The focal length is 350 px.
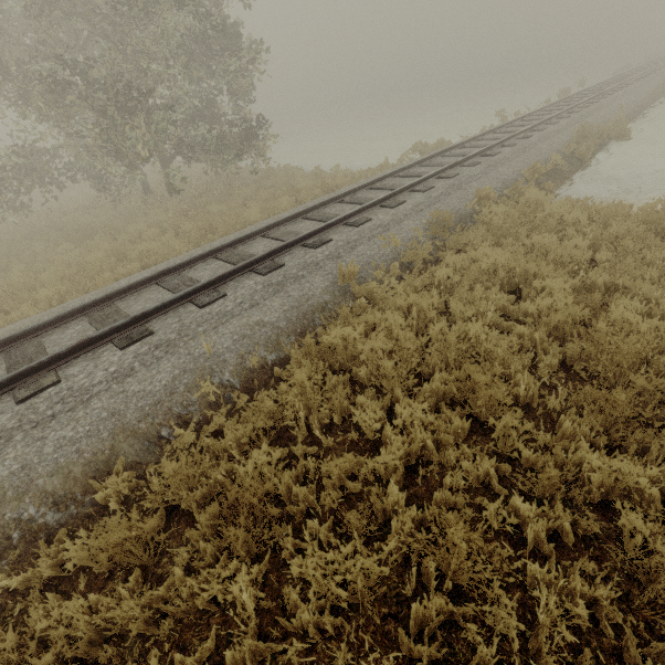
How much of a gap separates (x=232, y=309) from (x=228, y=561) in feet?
13.3

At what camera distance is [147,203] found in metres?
16.4

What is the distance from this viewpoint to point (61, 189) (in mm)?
15770

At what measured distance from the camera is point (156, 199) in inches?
594

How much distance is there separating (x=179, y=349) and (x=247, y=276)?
2168 millimetres

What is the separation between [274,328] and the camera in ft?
18.6

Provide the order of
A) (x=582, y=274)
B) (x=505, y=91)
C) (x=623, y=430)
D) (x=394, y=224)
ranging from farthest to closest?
(x=505, y=91)
(x=394, y=224)
(x=582, y=274)
(x=623, y=430)

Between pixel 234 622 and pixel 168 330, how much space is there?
4.20m

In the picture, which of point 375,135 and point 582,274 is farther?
point 375,135

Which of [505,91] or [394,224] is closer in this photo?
[394,224]

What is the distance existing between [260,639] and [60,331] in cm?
614

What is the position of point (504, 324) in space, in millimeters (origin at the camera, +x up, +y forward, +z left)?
(124, 5401, -2631)

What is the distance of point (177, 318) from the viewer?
607cm

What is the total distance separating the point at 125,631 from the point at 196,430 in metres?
2.08

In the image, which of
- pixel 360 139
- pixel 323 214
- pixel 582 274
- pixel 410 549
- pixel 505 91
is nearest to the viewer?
pixel 410 549

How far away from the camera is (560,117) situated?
15865 millimetres

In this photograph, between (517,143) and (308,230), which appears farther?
(517,143)

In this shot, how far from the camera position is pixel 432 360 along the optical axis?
484 centimetres

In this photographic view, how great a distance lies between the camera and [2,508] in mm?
3677

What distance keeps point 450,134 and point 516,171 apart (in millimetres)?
16766

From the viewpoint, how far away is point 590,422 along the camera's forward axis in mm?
3492

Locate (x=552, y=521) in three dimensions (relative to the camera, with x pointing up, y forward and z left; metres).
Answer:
(-1.65, 3.04, -1.92)
